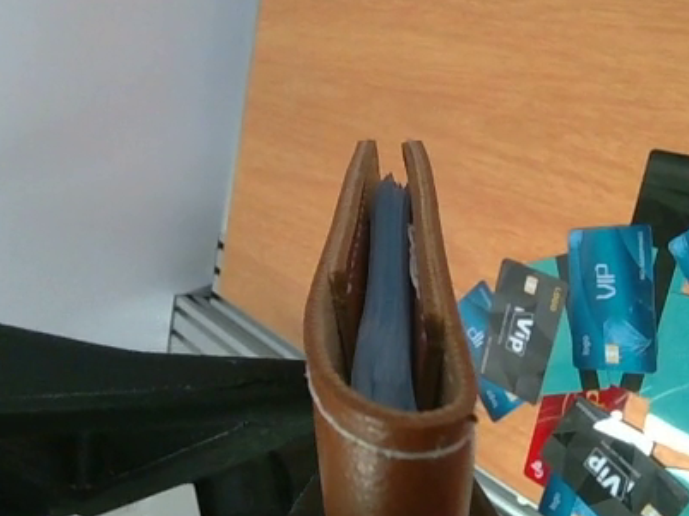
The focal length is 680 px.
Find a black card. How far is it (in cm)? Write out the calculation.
Position in the image: (527, 306)
Endpoints: (504, 387), (536, 272)
Size in pixels = sqrt((536 - 504)^2 + (387 - 272)^2) = 119 px
Real size: about 8.3 cm
Depth = focal length * real size / size in pixels = 680 * 8.3 / 119 = 47.4 cm
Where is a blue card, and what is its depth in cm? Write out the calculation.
Position in the image: (611, 290)
Endpoints: (607, 226), (614, 368)
Size in pixels = sqrt((614 - 607)^2 + (368 - 226)^2) = 142 px
Real size: about 8.5 cm
Depth = focal length * real size / size in pixels = 680 * 8.5 / 142 = 40.7 cm
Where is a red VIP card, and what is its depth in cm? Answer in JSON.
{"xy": [554, 408], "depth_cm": 43.1}
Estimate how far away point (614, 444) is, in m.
0.400
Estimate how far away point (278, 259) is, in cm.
64.7
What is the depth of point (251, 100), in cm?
67.5
